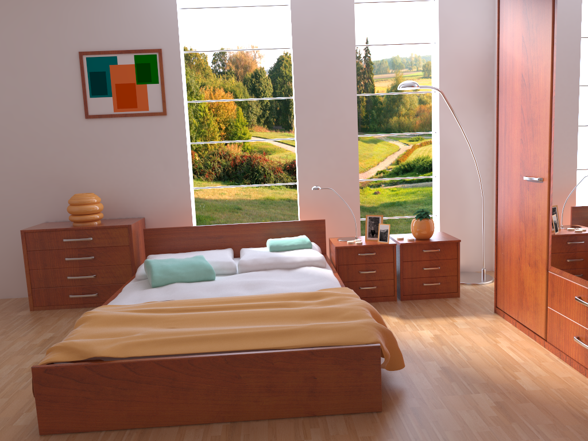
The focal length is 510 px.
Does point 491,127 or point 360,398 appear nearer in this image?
point 360,398

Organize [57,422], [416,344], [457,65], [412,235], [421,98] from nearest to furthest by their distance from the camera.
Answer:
[57,422] < [416,344] < [412,235] < [457,65] < [421,98]

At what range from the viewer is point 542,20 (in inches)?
102

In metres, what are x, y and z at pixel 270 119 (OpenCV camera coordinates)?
(-0.29, -1.23, 6.21)

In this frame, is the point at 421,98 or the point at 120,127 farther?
the point at 421,98

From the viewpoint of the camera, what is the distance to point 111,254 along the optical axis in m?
3.83

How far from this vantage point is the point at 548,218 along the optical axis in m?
2.65

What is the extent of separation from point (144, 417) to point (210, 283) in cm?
114

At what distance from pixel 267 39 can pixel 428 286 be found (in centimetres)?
378

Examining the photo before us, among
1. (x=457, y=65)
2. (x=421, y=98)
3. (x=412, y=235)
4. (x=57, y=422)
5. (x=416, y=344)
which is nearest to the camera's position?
(x=57, y=422)

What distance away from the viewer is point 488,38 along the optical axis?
4156 mm

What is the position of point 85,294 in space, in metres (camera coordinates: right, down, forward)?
(-1.58, 0.56, 3.86)

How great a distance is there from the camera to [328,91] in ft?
13.6

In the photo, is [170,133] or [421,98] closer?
[170,133]

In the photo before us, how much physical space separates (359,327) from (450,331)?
1.05 meters

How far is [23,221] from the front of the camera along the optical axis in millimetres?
4162

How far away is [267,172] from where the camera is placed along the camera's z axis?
248 inches

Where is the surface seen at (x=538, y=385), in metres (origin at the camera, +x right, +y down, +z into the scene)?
(1.12, 0.76, 2.33)

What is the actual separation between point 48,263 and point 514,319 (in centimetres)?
327

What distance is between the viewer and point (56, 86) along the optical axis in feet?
13.2

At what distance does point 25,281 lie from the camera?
4227 millimetres

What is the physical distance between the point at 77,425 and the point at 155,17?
310 cm

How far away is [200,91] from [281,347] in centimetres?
457
